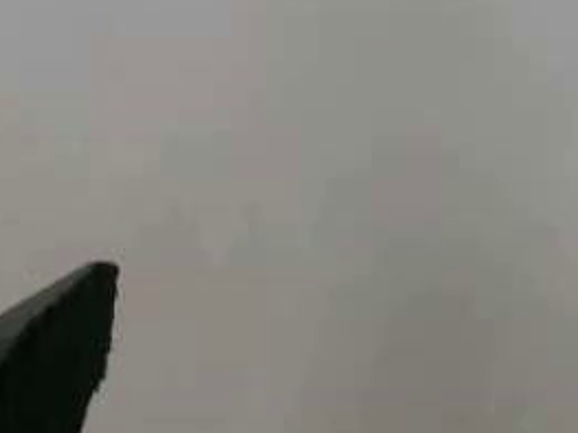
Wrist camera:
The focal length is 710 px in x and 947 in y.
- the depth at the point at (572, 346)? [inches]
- approximately 18.3 in
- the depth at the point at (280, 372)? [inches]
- approximately 20.0 in
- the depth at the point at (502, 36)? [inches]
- approximately 17.6 in
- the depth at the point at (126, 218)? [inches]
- approximately 20.2 in
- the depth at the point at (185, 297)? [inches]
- approximately 20.2 in
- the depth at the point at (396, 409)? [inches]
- approximately 19.5 in
